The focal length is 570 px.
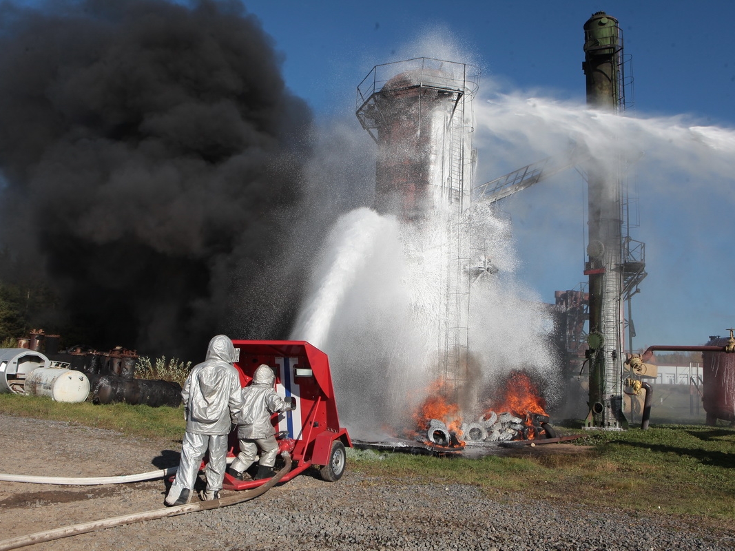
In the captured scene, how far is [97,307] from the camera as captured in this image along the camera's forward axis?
28709 mm

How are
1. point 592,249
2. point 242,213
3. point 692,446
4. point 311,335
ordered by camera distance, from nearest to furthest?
point 311,335 < point 692,446 < point 592,249 < point 242,213

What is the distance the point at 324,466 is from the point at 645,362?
47.7ft

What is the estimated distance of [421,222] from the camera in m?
21.8

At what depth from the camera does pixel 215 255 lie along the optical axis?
78.8 ft

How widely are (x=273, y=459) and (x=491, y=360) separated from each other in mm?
17407

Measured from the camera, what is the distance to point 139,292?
26367 mm

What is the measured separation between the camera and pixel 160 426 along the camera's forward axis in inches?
528

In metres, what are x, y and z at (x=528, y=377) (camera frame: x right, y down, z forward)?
(6.98, 4.45, 24.46)

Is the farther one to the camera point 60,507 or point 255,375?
point 255,375

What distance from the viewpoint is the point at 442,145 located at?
23.2 m

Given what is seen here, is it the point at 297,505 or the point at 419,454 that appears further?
the point at 419,454

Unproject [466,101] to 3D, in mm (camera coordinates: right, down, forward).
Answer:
(4217, -7439, 24120)

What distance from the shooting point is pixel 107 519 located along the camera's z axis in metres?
5.31

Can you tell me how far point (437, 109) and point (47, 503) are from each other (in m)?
20.7

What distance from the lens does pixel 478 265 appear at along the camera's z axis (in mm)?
21898

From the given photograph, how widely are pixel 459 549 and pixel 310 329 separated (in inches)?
268

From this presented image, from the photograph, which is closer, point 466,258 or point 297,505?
point 297,505

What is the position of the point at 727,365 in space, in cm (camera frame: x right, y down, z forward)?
(1591, 397, 2462)

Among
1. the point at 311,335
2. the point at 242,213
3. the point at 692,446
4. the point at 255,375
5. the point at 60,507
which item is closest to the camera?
the point at 60,507

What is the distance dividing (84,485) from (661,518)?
23.0 feet

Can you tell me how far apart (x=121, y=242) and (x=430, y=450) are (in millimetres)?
17134

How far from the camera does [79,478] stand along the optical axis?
6926 mm
